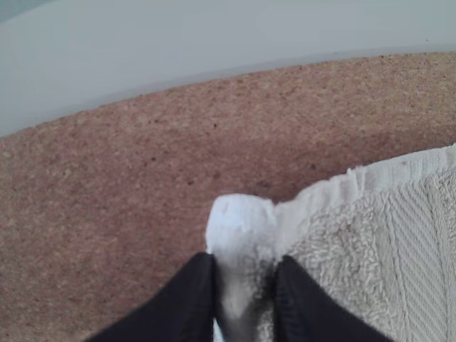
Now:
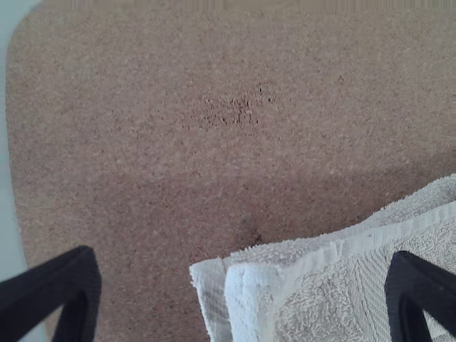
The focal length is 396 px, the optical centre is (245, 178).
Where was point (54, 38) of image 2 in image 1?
[7, 267]
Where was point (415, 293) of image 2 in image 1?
on the gripper
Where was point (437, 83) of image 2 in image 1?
out of view
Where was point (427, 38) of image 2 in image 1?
out of view
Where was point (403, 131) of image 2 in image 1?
out of view
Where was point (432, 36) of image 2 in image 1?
out of view
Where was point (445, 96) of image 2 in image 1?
out of view
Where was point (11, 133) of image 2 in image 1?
out of view
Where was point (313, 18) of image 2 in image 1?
out of view
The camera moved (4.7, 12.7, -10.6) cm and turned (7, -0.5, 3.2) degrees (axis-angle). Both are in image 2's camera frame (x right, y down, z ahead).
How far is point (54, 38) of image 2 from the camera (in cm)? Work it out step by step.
Match in image 1: (7, 267)
Lens distortion: too large to triangulate
Depth ≈ 19.8 cm
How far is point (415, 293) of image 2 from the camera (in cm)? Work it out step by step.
Match in image 1: it moves with the camera, so can't triangulate
Depth ≈ 7.4 cm
